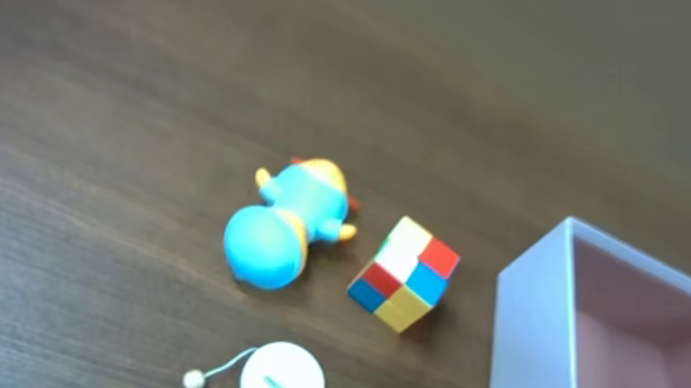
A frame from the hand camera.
1. is the colour cube @ (398, 286) over 1 inch wide
Yes.
2. How far away from the viewer does the colour cube @ (398, 286) sit in inches?
13.3 inches.
3. Length of the straight line joining the white disc rattle @ (281, 377) and the colour cube @ (398, 286) in inches?
3.6 inches.
